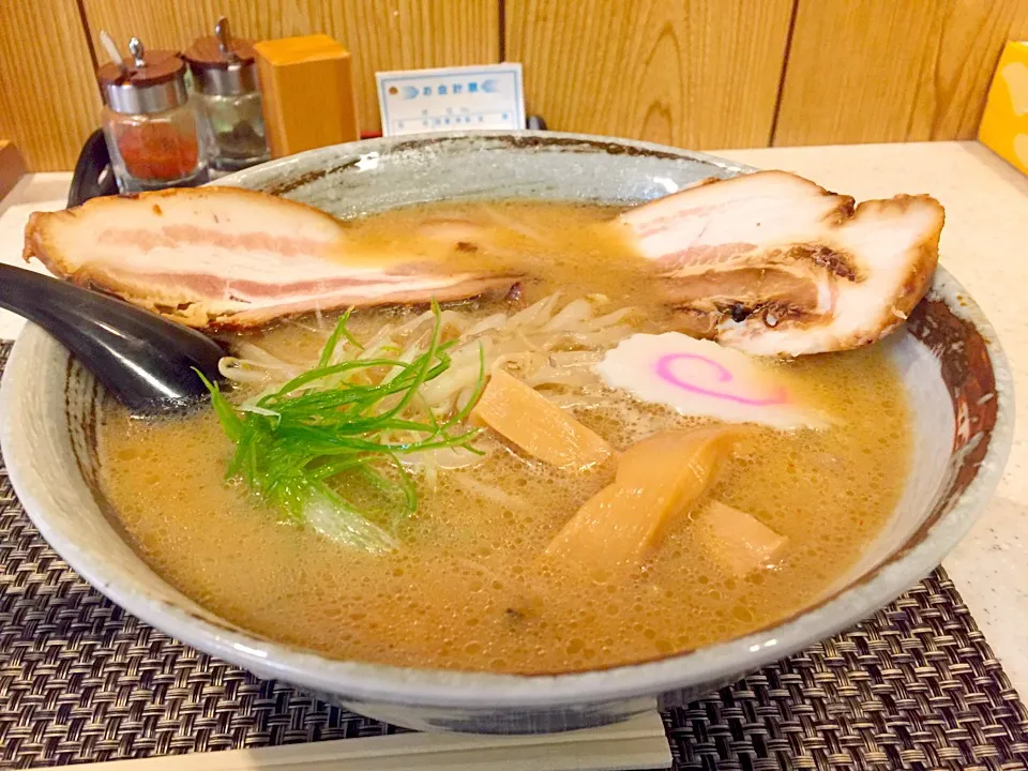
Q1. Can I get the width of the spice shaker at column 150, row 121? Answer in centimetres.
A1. 4.9 centimeters.

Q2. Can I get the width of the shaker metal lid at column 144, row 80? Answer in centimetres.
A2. 4.3 centimeters.

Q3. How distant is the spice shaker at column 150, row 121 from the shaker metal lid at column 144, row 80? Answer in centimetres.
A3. 2.8 centimeters.

